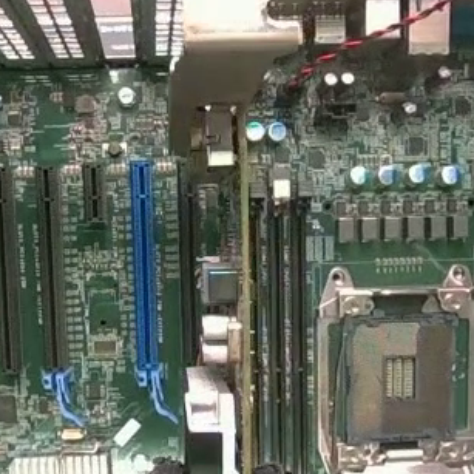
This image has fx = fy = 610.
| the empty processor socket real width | 0.049 metres. |
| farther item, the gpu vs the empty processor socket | The empty processor socket. |
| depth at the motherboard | 0.270 metres. |
